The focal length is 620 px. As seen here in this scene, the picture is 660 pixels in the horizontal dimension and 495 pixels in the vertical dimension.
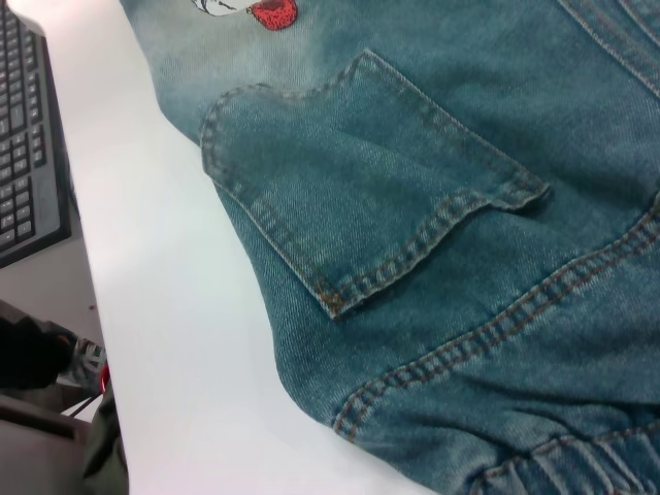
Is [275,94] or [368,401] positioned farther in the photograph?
[275,94]

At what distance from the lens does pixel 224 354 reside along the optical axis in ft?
0.911

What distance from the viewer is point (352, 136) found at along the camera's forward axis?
0.945 feet

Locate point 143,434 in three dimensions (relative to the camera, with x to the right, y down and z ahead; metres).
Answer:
(-0.084, 0.081, 0.274)

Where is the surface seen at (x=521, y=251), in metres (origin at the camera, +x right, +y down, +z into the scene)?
(0.071, 0.001, 0.240)

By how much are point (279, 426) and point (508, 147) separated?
15.0 cm

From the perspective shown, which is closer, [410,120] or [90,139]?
[410,120]

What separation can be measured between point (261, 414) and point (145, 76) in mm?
225

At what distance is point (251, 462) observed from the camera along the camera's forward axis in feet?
0.829

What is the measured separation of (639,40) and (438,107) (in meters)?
0.087

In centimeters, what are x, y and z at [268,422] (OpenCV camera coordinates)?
(-2.8, 7.1, 25.7)

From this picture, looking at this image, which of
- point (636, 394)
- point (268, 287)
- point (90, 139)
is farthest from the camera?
point (90, 139)

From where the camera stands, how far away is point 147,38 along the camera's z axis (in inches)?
14.67

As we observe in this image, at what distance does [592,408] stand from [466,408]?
4.2cm

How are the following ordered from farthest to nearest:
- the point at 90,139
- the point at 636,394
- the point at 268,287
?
1. the point at 90,139
2. the point at 268,287
3. the point at 636,394

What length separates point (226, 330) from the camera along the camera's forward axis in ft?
0.927

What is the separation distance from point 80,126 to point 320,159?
176mm

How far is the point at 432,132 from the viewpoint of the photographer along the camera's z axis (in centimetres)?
28.2

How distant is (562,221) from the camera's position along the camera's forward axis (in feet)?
0.801

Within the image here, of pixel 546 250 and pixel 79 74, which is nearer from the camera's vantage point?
pixel 546 250

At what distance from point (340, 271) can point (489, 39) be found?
13.4 cm

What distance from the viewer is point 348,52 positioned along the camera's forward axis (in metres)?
0.332

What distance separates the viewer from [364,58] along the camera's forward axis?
1.040ft
